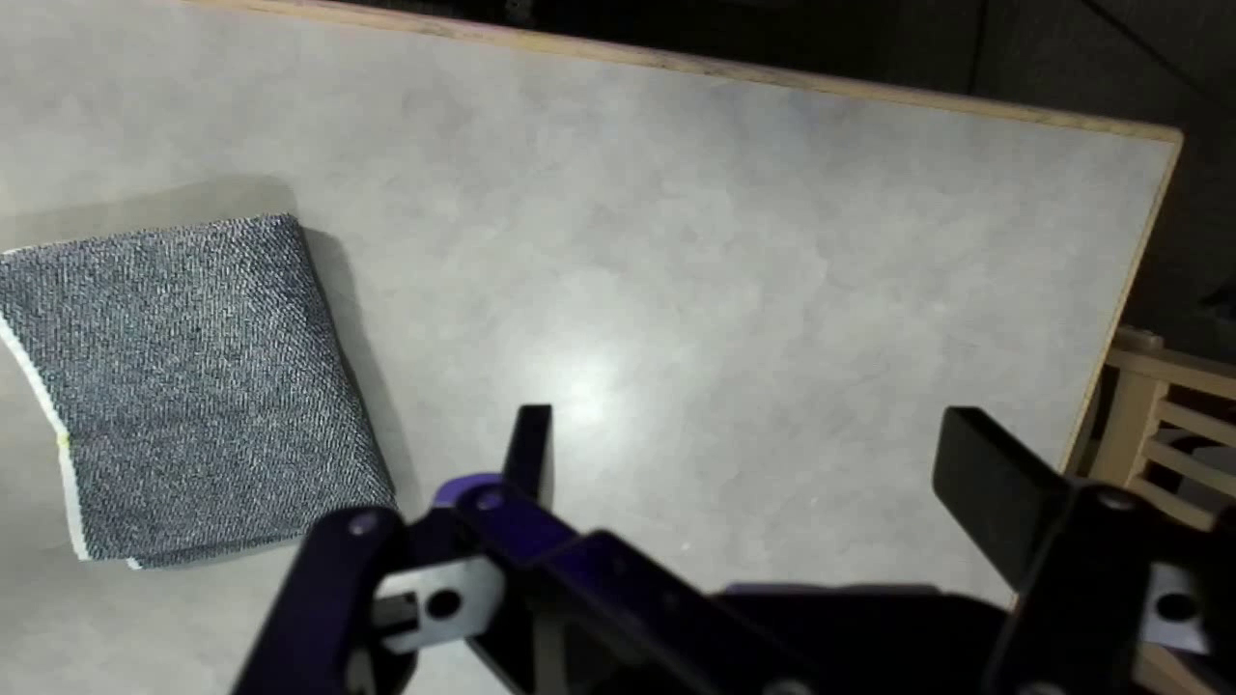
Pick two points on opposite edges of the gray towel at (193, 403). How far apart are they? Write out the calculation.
Real size: about 24.5 cm
Edge pixels: (134, 232), (243, 548)
Size in the image = sqrt((243 - 134)^2 + (548 - 232)^2) = 334 px
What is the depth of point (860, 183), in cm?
54.9
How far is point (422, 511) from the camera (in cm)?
59.0
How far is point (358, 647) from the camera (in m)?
0.084
